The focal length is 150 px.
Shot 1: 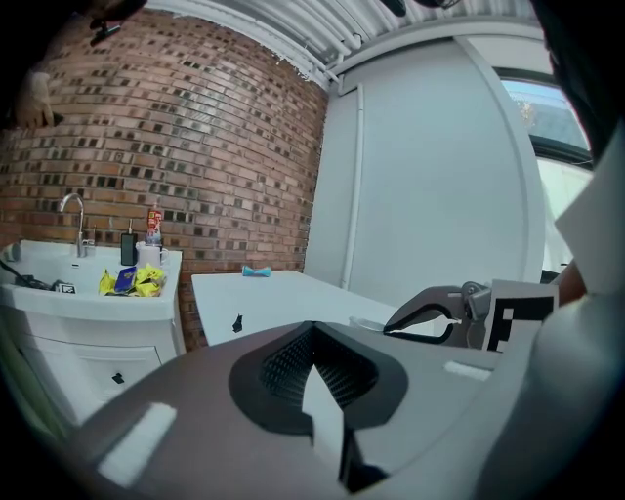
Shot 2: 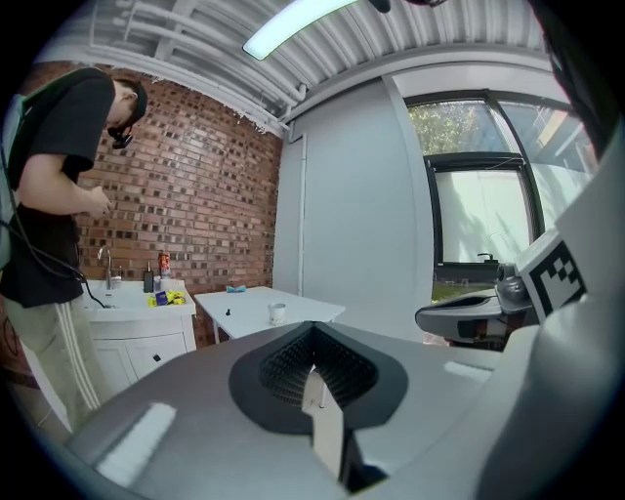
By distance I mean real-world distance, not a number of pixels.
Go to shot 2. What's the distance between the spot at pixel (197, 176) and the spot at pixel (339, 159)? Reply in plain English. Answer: About 1.141m apart.
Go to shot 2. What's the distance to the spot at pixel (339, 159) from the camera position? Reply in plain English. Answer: 1.096m from the camera.
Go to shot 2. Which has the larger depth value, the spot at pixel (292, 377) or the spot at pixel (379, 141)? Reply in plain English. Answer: The spot at pixel (379, 141) lies farther out.
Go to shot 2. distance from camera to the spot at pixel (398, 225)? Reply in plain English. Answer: Close to 0.823m.
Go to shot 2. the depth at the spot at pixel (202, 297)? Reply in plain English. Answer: Estimated at 0.784m.
